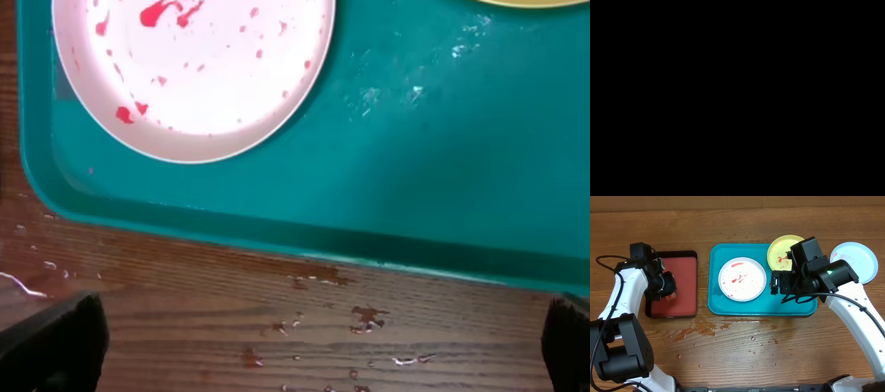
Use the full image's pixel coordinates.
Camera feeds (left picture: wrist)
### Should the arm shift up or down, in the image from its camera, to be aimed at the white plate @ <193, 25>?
up

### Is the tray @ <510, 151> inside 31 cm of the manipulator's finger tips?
yes

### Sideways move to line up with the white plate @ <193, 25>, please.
8.2 cm left

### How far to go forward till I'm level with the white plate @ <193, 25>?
about 21.9 cm

